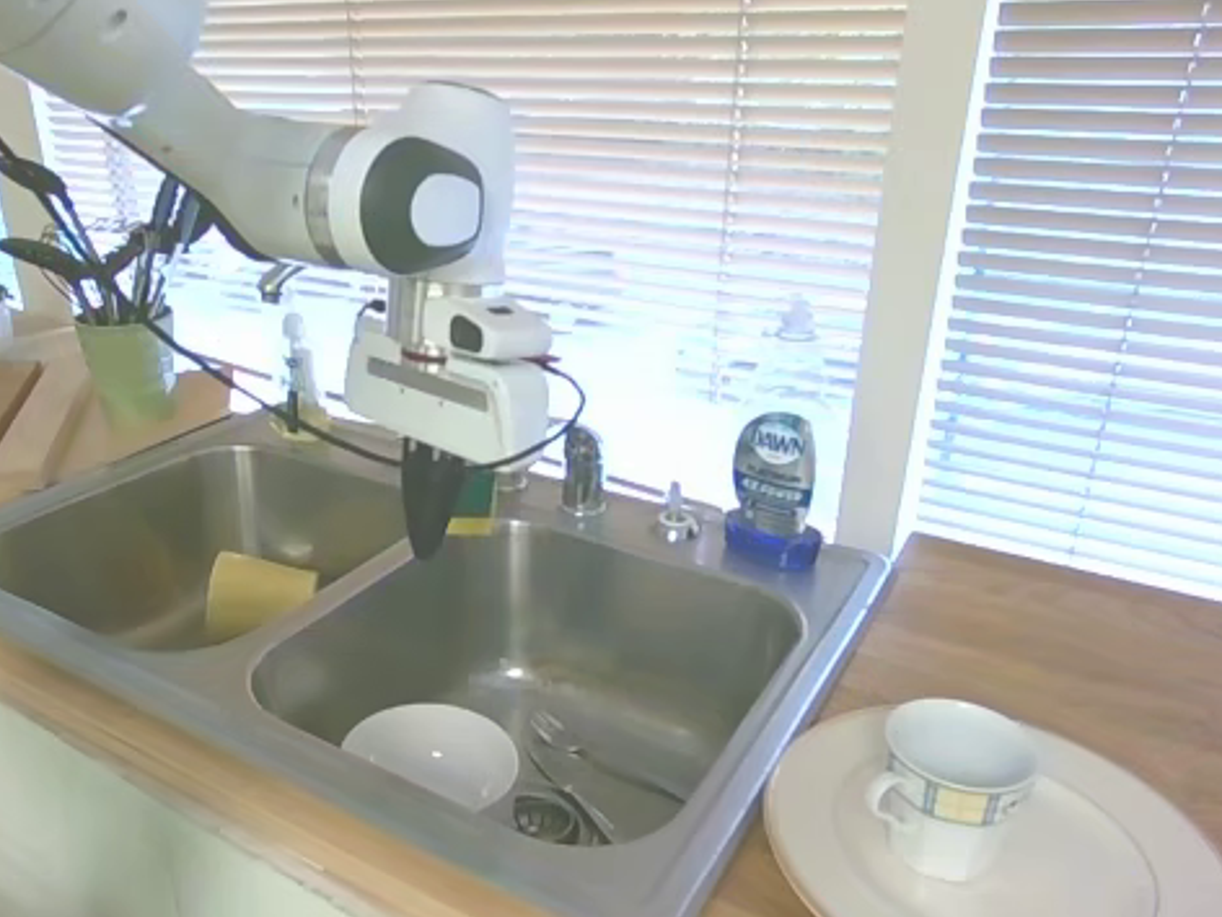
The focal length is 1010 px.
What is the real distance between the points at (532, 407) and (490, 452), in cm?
4.3
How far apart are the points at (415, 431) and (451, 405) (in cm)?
4.9
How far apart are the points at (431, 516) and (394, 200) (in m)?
0.27
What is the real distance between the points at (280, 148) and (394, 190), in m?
0.09
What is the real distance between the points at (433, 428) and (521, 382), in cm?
9.0
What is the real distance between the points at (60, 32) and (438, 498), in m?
0.44
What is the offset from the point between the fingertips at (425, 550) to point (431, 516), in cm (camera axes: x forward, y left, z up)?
-2.7, -0.5, 2.8
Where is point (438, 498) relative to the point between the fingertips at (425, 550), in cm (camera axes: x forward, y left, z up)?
-3.1, -1.1, 4.2
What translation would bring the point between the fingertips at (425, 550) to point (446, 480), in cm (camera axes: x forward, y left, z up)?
-3.5, -1.8, 5.6
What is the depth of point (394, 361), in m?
0.78
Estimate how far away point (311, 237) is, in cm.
64.4
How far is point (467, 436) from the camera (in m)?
0.73
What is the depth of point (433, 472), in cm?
77.7
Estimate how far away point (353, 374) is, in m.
0.82
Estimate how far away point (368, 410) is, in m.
0.81
